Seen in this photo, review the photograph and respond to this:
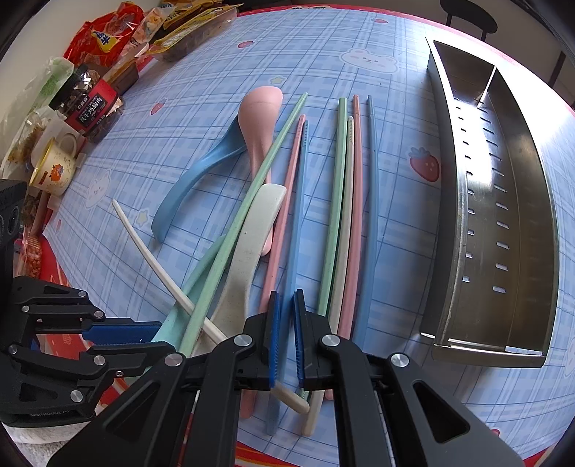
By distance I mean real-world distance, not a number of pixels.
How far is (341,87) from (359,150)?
8.4 centimetres

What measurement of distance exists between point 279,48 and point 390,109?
0.180 metres

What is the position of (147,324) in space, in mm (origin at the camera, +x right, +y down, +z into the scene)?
(-92, 59, 119)

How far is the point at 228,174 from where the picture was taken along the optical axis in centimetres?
16.9

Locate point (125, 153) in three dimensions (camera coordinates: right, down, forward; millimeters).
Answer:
(-211, -107, 224)

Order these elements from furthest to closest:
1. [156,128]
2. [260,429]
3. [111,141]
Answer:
[111,141] → [156,128] → [260,429]

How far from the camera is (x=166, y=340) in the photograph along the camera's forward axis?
0.116 metres

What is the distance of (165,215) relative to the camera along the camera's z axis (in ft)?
0.493

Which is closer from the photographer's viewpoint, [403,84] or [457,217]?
[457,217]

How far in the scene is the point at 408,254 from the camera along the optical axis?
0.123 meters

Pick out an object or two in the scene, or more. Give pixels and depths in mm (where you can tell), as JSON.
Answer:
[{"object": "blue chopstick", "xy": [298, 216], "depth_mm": 144}, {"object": "mug", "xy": [55, 168]}, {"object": "jar", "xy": [89, 106]}, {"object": "long metal tray", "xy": [506, 216]}]

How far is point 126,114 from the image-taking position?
0.876 ft

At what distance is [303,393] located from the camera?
0.108m

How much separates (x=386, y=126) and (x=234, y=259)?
0.149 meters

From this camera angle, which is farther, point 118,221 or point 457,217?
point 118,221

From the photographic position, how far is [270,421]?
0.107 metres

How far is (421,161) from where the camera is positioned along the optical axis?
0.453ft

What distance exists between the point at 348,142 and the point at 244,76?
6.30 inches
